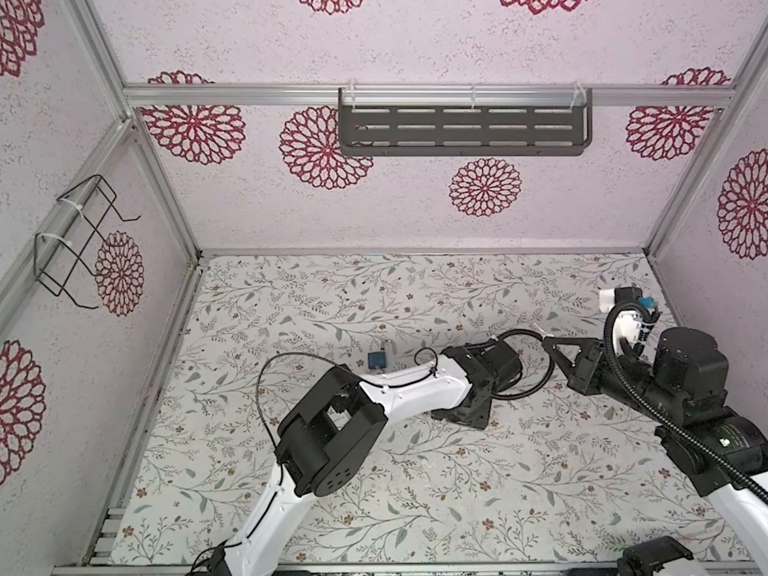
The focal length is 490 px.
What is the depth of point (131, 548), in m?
0.800
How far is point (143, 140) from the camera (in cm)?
100.2
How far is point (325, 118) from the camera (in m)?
1.000
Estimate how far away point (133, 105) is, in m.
0.949
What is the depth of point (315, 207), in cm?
118.1
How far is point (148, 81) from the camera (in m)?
0.935
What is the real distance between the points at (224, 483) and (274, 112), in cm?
72.3
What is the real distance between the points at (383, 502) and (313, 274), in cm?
56.7
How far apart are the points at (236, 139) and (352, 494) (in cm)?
75.5
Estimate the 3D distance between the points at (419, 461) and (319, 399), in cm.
39.8
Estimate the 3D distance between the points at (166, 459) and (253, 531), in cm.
38.5
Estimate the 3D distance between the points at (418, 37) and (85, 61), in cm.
59.7
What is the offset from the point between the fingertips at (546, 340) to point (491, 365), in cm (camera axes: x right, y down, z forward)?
-6.9, 4.4, 5.9
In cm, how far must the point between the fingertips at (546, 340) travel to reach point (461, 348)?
12.5
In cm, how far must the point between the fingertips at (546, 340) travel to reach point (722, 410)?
23.0
